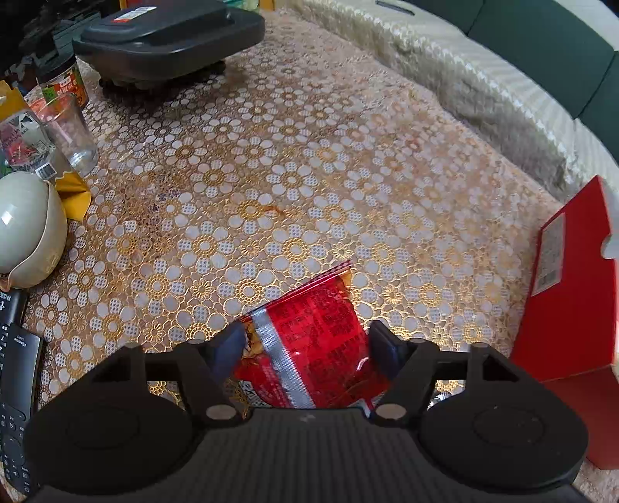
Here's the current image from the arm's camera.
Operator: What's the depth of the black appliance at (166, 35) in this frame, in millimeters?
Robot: 189 mm
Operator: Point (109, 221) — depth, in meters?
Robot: 0.201 m
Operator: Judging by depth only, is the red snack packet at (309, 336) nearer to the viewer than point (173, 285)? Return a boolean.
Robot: true
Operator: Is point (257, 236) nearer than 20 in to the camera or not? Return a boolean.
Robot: true
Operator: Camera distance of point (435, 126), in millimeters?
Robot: 306 mm
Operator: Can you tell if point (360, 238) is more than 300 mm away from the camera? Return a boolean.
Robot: false
